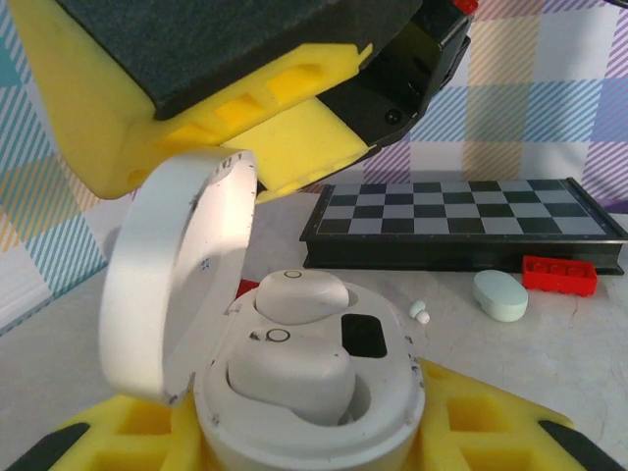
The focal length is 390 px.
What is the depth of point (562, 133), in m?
0.57
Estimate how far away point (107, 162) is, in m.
0.07
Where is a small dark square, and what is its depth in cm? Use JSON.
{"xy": [531, 225], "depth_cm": 44.3}
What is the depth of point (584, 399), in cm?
29.0
